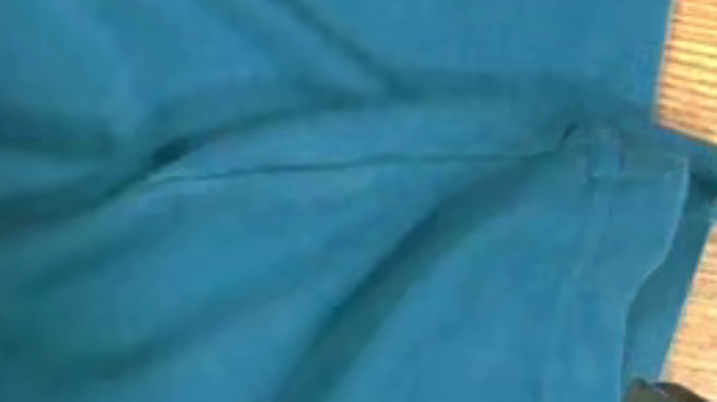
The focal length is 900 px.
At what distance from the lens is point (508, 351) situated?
25.9 cm

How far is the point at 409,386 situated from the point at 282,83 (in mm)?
100

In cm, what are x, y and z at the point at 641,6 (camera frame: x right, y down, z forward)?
(8.5, -6.0, 27.7)

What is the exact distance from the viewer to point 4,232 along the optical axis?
282 millimetres

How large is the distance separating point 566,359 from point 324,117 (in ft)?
0.322

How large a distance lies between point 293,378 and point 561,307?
0.259 ft

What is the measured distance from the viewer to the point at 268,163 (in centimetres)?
27.7

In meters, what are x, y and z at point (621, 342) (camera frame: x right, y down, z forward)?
(0.072, 0.039, 0.265)

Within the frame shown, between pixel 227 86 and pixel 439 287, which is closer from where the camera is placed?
pixel 439 287

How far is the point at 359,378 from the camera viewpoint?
0.257 meters

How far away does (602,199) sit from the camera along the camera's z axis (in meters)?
0.247

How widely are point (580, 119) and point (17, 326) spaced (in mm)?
188

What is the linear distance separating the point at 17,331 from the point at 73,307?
0.020 meters

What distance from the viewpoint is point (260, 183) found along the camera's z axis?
27.9 cm

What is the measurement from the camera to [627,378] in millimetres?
274

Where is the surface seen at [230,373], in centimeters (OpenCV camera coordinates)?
(-3.9, 5.1, 27.3)

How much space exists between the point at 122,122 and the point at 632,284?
0.529 ft

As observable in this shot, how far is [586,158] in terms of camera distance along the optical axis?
25.4cm

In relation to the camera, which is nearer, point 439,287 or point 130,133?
point 439,287

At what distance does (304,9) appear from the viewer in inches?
11.21
